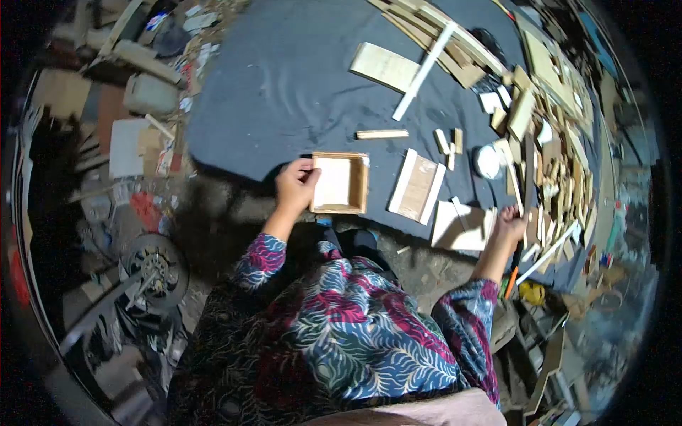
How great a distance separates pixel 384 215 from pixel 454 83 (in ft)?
1.36

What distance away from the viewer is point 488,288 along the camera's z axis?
1.044 feet

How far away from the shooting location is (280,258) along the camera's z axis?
361mm

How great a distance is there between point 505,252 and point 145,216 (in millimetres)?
2095

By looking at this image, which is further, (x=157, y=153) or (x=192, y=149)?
(x=157, y=153)

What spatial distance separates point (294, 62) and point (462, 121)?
463mm

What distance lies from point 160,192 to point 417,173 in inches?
67.66

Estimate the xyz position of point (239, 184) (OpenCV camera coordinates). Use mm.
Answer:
(-585, -191, 1278)

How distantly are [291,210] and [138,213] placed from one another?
5.812 ft

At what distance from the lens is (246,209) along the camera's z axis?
1291 millimetres

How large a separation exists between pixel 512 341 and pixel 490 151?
5.477ft

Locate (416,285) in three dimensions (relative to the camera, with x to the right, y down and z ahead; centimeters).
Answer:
(57.5, 48.4, 136.9)

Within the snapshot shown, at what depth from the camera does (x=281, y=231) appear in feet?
1.20

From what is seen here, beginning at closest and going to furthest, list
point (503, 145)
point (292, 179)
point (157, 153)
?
point (292, 179) < point (503, 145) < point (157, 153)

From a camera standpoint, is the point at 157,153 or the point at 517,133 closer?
the point at 517,133

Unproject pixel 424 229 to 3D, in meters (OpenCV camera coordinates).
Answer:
(0.228, 0.037, 0.510)

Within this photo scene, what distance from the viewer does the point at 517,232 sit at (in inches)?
13.63

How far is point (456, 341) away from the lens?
0.26 m

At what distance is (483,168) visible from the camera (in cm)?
46.3

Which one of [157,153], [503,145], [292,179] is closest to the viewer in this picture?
[292,179]

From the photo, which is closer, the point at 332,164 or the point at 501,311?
the point at 332,164

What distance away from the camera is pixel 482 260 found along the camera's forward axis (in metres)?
0.35

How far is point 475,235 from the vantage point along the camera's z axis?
51.1 cm
